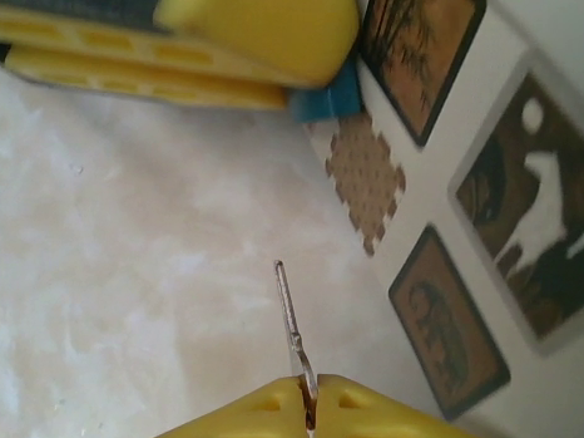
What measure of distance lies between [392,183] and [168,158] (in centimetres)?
12.6

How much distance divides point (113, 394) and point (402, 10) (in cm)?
14.0

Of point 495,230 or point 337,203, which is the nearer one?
point 495,230

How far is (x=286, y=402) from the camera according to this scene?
0.081 m

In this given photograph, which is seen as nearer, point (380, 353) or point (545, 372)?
point (545, 372)

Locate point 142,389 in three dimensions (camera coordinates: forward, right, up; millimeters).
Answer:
(156, -47, -54)

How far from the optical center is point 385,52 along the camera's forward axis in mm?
89

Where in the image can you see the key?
(291, 311)

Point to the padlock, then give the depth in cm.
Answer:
[327,103], 9.9 cm

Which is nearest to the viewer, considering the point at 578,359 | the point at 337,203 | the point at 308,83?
the point at 578,359

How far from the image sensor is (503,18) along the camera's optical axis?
0.060 meters

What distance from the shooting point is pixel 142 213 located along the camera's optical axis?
7.48 inches

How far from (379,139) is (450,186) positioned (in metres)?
0.025

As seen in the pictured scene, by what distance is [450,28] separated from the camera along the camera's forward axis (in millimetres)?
70

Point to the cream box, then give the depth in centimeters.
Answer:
(553, 163), 5.9 centimeters

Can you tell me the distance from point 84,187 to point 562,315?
18.4cm

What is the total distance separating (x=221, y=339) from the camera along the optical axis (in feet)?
0.526

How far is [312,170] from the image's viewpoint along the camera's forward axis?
18.8cm

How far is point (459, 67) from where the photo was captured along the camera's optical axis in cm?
7.0

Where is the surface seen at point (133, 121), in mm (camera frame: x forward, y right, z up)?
(215, -69, 42)
